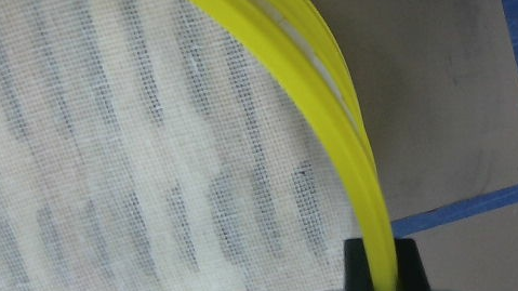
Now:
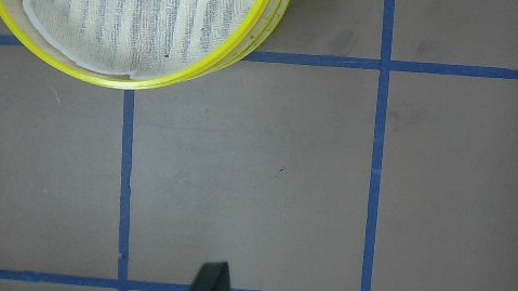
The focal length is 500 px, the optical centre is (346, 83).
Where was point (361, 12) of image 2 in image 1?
[486, 111]
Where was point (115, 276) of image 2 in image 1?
out of view
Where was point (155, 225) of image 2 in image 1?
out of view
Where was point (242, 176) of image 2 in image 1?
out of view
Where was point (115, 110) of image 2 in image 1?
out of view
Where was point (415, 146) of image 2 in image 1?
out of view
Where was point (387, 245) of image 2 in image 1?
out of view
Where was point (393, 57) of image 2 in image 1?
out of view
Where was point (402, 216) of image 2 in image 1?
out of view
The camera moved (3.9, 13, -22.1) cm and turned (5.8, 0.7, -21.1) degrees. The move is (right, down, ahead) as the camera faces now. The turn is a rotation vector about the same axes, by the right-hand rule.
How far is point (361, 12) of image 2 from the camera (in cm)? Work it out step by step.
Match in image 1: (486, 111)
Lens distortion: small
Without the rotation = (486, 111) rotated by (-5.8, -0.7, 21.1) degrees = (453, 209)
Parallax in y = 209 − 12 = 197 px
Pixels from centre = 209 − 83 = 126 px
Depth = (focal length × move down − pixels from centre × move ahead) ÷ parallax = (500 × 13 − 126 × (-22.1)) ÷ 197 = (6500 − (-2784.6)) ÷ 197 = 9284.6 ÷ 197 = 47.1 cm
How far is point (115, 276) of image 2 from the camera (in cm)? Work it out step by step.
Match in image 1: out of view, so can't triangulate
Estimated depth ≈ 50.2 cm
